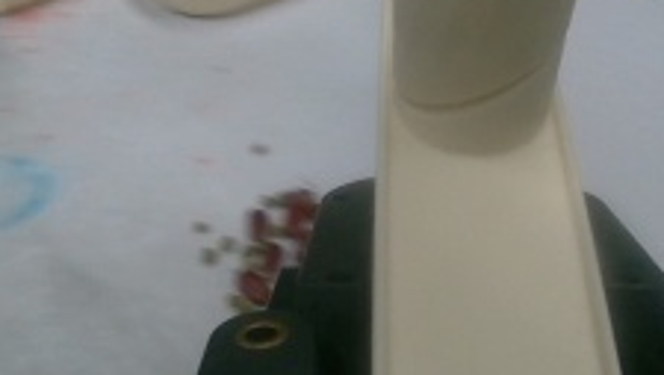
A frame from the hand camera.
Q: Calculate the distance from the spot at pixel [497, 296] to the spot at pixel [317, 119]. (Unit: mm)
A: 220 millimeters
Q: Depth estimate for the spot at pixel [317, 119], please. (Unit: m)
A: 0.291 meters
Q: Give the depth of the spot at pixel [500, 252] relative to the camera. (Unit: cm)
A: 8.0 centimeters
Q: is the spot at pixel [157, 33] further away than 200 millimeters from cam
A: Yes
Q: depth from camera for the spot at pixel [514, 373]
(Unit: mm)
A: 70 millimeters
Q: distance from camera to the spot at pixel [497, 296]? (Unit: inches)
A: 3.0 inches
